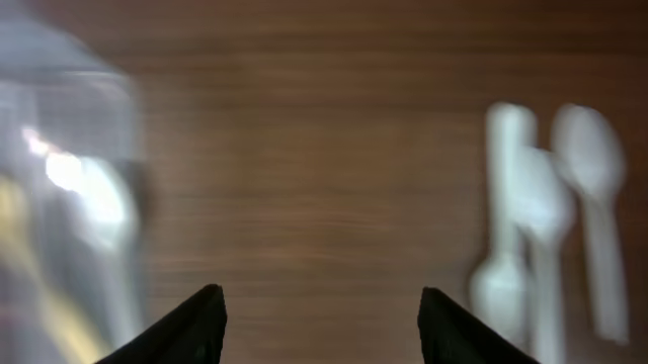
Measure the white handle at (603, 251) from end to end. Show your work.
Physical size ≈ 10.1 cm
Edges: (598, 203), (613, 340)
Apparent size = √((613 - 598)² + (340 - 203)²) = 138 px
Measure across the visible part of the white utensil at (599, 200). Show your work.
Physical size ≈ 16.6 cm
Edges: (578, 106), (628, 328)
Apparent size = √((628 - 578)² + (328 - 106)²) = 228 px
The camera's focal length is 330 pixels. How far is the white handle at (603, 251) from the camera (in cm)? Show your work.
Distance = focal length × physical size / apparent size = 330 × 10.1 / 138 = 24.2 cm
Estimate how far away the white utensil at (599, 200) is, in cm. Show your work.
Distance = focal length × physical size / apparent size = 330 × 16.6 / 228 = 24.0 cm
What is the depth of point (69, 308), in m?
0.228
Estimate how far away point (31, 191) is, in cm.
22.5
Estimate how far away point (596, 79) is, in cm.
23.2
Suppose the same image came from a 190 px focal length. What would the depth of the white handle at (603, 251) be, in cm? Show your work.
Distance = focal length × physical size / apparent size = 190 × 10.1 / 138 = 13.9 cm
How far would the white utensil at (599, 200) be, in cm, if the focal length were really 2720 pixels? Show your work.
Distance = focal length × physical size / apparent size = 2720 × 16.6 / 228 = 198.0 cm
